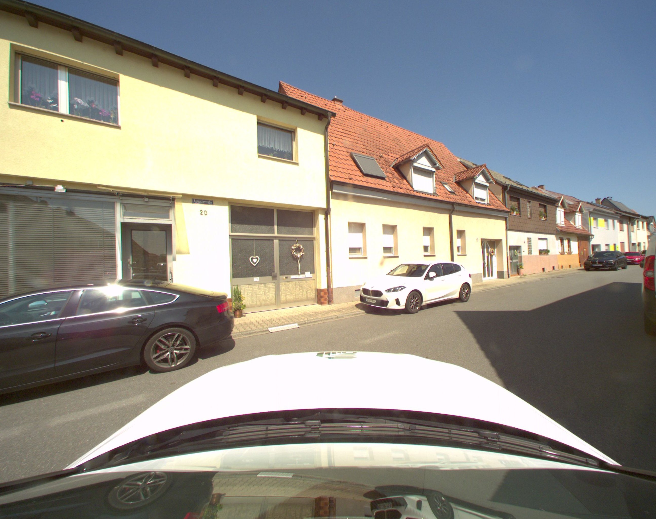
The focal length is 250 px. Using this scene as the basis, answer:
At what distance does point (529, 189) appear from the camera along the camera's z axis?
17552 mm

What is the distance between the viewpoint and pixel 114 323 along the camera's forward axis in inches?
135

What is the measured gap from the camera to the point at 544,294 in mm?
9005

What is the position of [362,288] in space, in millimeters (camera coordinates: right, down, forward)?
(1079, 919, 7793)

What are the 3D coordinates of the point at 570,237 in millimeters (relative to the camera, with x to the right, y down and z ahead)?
(22696, -2029, 22660)

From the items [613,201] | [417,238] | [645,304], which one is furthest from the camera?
[613,201]

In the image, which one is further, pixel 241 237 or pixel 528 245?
pixel 528 245

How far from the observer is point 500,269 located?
15489 millimetres

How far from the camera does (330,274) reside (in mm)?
8588

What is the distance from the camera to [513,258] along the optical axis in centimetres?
1660

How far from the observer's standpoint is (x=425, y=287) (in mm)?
7342

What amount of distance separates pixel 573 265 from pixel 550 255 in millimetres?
5819

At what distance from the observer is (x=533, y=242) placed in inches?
710

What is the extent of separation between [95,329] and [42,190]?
4.07 m

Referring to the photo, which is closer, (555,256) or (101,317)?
(101,317)

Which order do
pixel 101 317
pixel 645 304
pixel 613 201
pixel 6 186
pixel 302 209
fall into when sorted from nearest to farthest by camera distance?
pixel 101 317
pixel 645 304
pixel 6 186
pixel 302 209
pixel 613 201

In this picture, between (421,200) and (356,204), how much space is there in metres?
3.56

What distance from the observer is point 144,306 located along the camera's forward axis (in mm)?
3914

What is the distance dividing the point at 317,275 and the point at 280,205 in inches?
106

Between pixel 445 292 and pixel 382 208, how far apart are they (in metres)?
4.06

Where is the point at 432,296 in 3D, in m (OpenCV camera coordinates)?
(3.22, 1.12, 7.54)

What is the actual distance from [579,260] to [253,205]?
3132 cm
